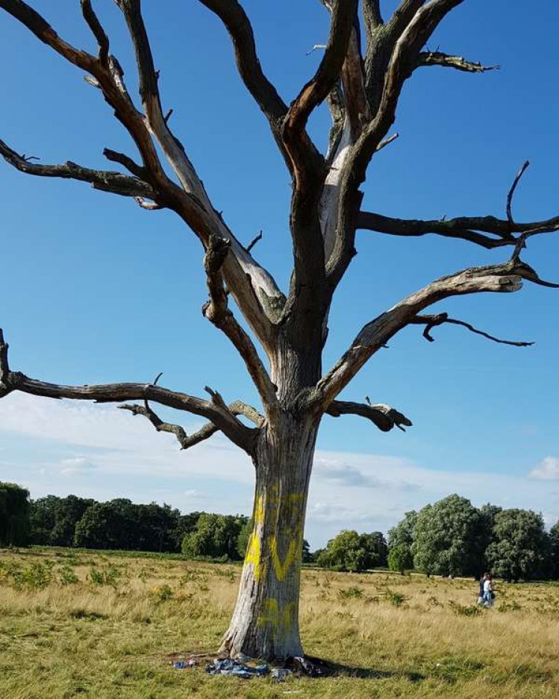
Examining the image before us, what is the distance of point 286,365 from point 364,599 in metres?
14.6

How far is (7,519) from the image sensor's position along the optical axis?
60.3m

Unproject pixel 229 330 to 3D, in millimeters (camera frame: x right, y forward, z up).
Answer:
(-580, 8219, 225)

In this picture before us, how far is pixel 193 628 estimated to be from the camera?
36.9 feet

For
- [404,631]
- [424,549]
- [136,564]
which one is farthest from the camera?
[424,549]

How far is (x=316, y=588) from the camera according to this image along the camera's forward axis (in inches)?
1148

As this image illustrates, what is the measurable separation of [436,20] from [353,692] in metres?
8.26

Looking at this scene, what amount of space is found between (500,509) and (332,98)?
212 ft

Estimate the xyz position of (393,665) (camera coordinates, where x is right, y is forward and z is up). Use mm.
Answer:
(1467, 9102, -4056)

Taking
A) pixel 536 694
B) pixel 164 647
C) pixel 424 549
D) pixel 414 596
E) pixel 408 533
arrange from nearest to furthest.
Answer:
pixel 536 694, pixel 164 647, pixel 414 596, pixel 424 549, pixel 408 533

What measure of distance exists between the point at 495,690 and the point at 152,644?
14.5ft

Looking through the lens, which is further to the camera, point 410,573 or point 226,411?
point 410,573

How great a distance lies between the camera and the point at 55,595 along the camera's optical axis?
1339cm

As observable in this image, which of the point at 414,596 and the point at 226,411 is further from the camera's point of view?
the point at 414,596

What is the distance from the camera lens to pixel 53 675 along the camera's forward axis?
7297 mm

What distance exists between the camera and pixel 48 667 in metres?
7.68

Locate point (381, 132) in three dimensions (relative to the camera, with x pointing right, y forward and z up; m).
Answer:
(1.22, 8.42, 2.58)

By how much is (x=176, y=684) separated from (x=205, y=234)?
531cm

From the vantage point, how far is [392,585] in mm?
38156

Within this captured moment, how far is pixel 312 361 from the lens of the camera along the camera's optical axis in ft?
30.5

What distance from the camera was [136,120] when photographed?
27.1 feet

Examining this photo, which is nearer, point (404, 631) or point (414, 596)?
point (404, 631)

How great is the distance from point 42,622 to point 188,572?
23.8m
